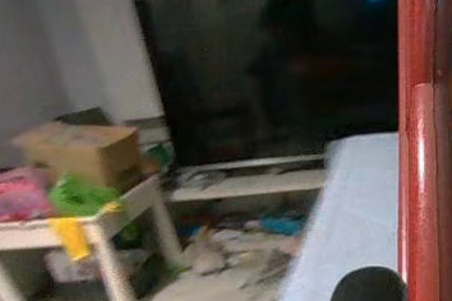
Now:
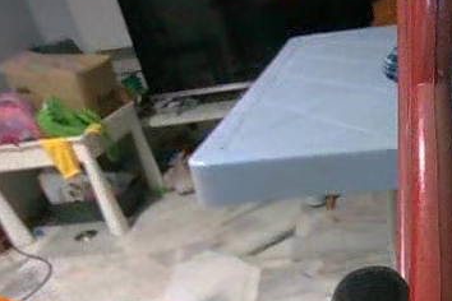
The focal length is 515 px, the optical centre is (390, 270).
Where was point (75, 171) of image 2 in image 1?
[85, 253]
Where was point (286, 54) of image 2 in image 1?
[341, 167]
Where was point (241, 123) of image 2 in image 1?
out of view
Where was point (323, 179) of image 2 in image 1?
out of view
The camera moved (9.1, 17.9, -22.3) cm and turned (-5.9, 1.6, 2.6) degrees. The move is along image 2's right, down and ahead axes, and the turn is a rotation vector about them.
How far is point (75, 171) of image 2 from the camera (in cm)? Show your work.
In image 1: (85, 253)
Lens distortion: small
Corrected for the turn = (85, 253) rotated by (5.9, -1.6, -2.6) degrees = (61, 213)
Parallax in y = 213 - 171 = 42 px
Pixels from centre = 213 - 270 = -57 px
Depth = (focal length · move down - pixels from centre · move ahead) / parallax = (515 · 17.9 - (-57) · (-22.3)) / 42 = (9218.5 - 1271.1) / 42 = 7947.4 / 42 = 189.2 cm
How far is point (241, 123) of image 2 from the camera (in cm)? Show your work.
In image 1: out of view, so can't triangulate
Estimated depth ≈ 58.0 cm
